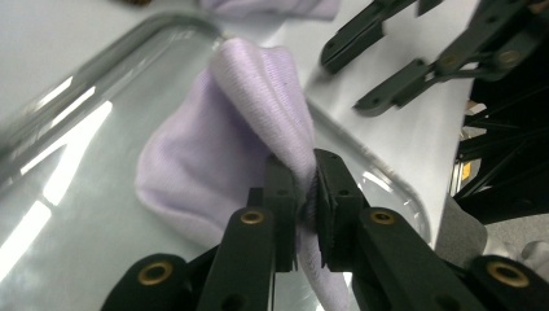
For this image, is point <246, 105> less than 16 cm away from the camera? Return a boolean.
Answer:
true
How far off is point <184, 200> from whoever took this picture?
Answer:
10.0 cm
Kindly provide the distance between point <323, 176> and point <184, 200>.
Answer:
5.0 cm
